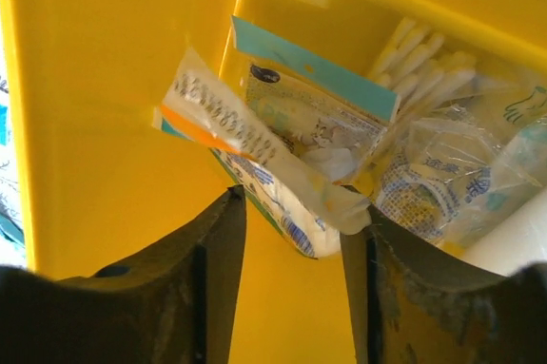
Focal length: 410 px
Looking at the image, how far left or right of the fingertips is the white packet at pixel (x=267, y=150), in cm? 0.7 centimetres to the left or so.
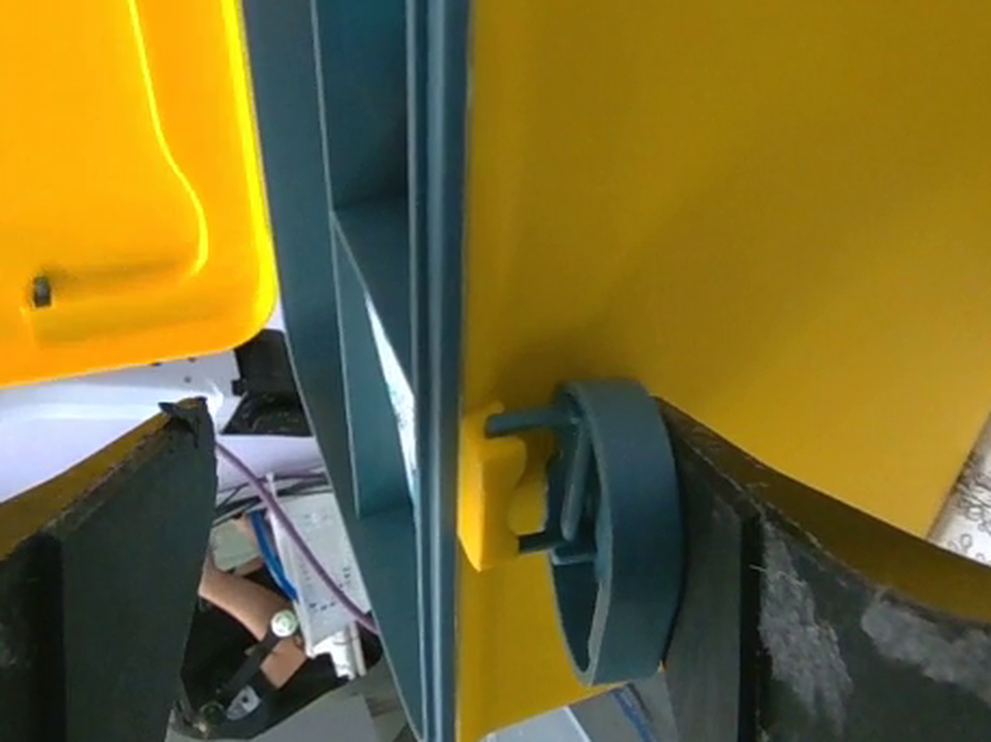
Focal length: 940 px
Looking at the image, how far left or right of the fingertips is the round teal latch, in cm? 2.5 centimetres to the right or so.
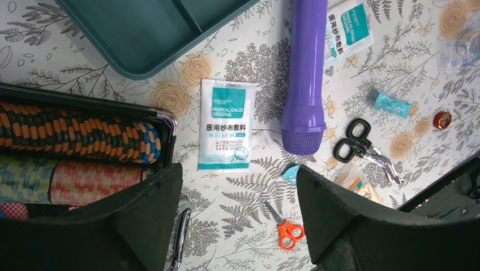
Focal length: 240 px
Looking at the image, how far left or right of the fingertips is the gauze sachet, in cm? 1.6 centimetres to the left or so.
